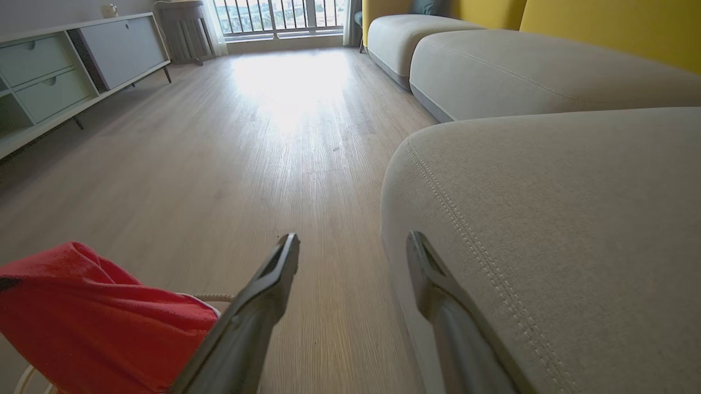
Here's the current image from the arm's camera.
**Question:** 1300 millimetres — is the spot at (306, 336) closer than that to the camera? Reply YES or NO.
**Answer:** YES

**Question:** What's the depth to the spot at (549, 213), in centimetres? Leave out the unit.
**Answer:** 24.7

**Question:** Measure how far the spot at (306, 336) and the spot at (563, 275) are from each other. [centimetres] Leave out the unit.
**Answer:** 46.4

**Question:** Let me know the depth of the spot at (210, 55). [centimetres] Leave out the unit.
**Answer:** 289.4

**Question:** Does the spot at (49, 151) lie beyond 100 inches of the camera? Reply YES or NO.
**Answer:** NO

